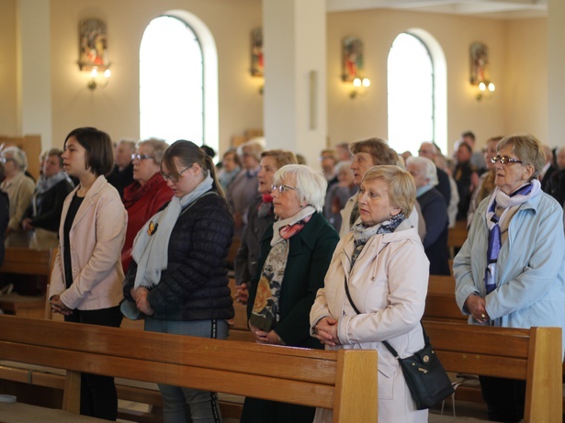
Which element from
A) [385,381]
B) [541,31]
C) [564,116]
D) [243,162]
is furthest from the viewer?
[541,31]

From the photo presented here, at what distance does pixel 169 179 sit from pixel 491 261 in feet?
4.75

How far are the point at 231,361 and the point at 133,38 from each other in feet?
47.4

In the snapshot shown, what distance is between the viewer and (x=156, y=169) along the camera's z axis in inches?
222

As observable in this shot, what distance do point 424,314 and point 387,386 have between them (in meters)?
1.94

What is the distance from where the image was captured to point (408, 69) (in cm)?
2189

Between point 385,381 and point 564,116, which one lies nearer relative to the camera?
point 385,381

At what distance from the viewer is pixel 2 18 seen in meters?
15.3

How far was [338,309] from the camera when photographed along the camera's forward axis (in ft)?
11.6

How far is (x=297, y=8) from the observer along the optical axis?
12505 millimetres

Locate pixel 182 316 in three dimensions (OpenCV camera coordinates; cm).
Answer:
(-43, 45, 429)

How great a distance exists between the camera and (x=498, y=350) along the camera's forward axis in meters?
3.95

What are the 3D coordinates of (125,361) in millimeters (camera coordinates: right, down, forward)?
(-651, 620, 4106)

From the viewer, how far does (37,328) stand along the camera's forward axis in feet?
14.7

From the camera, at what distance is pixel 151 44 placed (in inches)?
717

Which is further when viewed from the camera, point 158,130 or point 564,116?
point 158,130

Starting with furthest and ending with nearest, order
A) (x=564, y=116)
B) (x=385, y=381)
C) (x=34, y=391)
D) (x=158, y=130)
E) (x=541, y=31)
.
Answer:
(x=541, y=31) > (x=158, y=130) > (x=564, y=116) > (x=34, y=391) > (x=385, y=381)

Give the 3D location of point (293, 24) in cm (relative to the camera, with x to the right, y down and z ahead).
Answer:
(14, -236, 1248)

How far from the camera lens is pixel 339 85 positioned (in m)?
20.2

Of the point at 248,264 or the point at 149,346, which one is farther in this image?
the point at 248,264

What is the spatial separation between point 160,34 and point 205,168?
47.0 feet

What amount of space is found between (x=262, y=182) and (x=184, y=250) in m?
1.26

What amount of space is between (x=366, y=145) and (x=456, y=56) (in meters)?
17.8
